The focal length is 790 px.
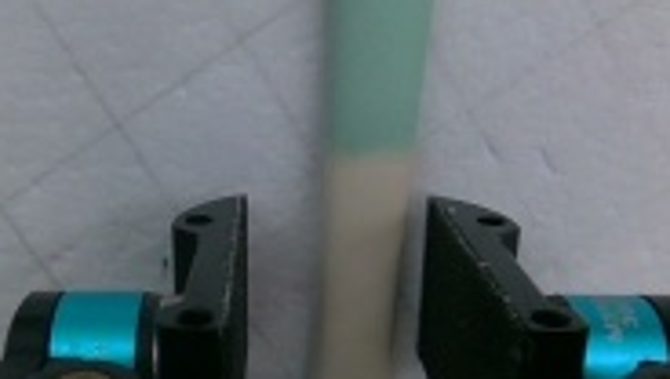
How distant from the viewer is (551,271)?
0.364ft

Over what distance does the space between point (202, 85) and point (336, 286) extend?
32 millimetres

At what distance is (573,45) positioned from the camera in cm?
10.5

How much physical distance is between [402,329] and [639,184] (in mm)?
37

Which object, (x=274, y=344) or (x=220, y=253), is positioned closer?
(x=220, y=253)

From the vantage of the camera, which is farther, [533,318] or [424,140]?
[424,140]

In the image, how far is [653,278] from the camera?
112 millimetres

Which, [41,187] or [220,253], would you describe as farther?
[41,187]

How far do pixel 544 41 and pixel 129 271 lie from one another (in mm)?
63

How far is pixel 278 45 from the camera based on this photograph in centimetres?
10.2

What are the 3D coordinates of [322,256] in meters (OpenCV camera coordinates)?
(-0.002, 0.009, 0.108)

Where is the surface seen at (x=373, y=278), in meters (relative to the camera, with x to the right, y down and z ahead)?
(0.005, 0.012, 0.108)

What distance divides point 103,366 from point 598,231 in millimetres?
70

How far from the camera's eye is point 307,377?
4.37 inches

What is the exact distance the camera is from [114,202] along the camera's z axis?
4.09 inches

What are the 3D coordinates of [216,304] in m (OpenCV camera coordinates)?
(-0.011, 0.010, 0.070)

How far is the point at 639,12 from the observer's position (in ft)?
0.35

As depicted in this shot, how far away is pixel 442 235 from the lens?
9.0cm

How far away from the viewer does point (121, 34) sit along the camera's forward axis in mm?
100

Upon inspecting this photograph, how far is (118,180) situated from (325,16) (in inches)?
1.36
